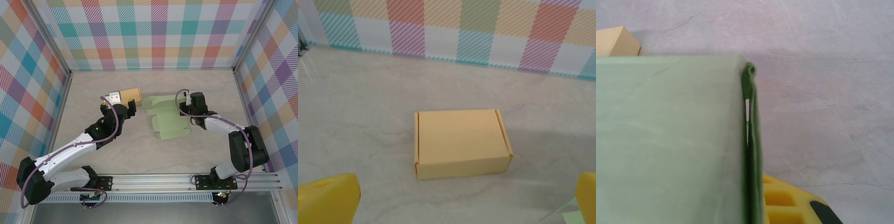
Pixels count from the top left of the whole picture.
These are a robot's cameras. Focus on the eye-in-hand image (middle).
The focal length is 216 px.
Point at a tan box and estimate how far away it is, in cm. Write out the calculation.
Location: (460, 144)
Endpoints: (414, 145), (509, 142)
Span in the image = sqrt((509 - 414)**2 + (145 - 142)**2) = 95 px
Actual span ~ 15.2 cm
Distance = focal length * actual span / span in the image = 216 * 15.2 / 95 = 34.6 cm
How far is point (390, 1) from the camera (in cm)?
49.4
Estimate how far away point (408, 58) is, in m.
0.56
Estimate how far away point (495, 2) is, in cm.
48.3
